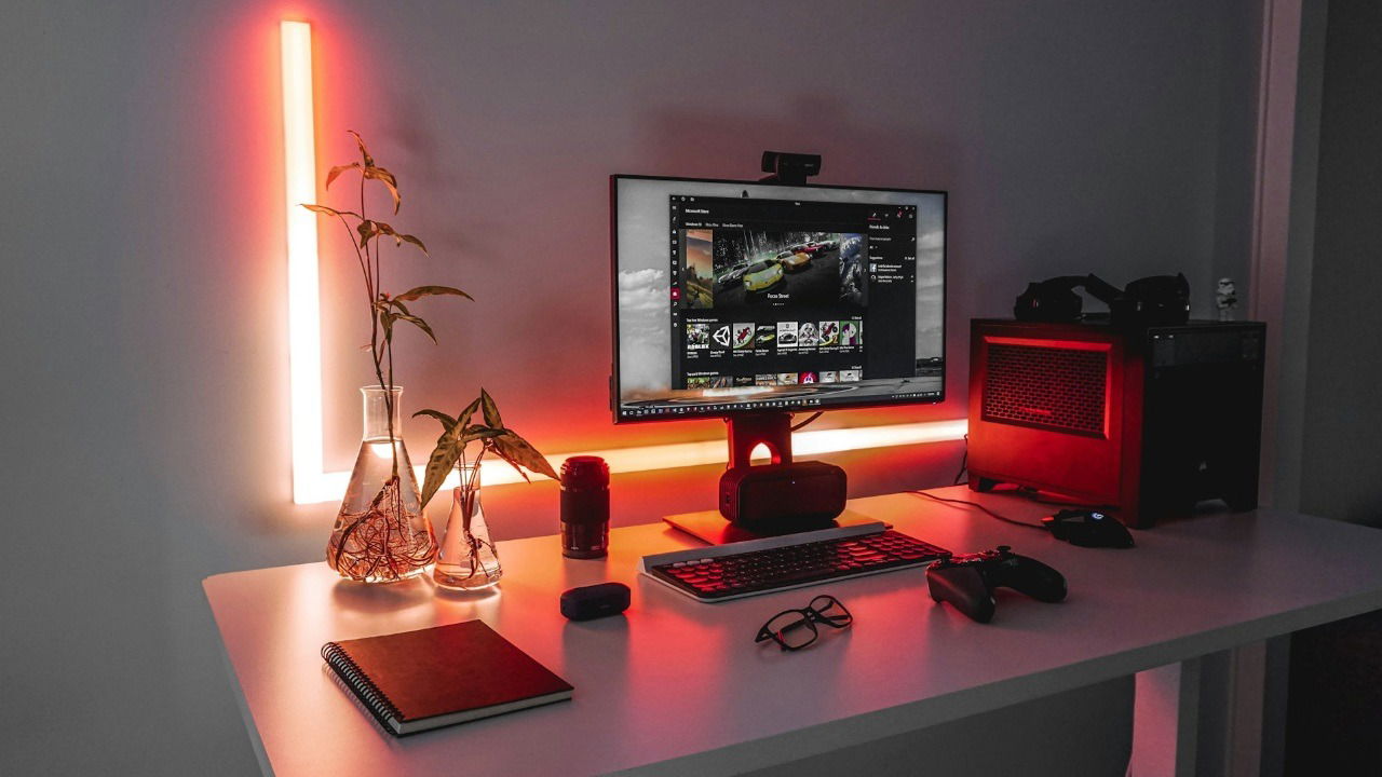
Input: Tell me the distance from the camera to the glass erlenmeyer flask seen at <381, 503>. Round it.
Output: 1.8 meters
Input: How far is the computer monitor from me, looking through this camera? Round it.
Output: 2.0 meters
Input: Does the camera see the brown leather notebook at a greater distance than the red pc case seen at <1119, 413>?
Output: no
Input: Need depth of the red backlit keyboard from the camera. Round it.
Output: 1.8 meters
Input: What's the depth to pixel <632, 246>? Round it.
Output: 1.9 meters
Input: What depth does the camera see the monitor stand seen at <736, 532> at? Round it.
Output: 2.0 meters
Input: What's the depth of pixel <80, 305> in this frame? Round it.
Output: 1.8 meters
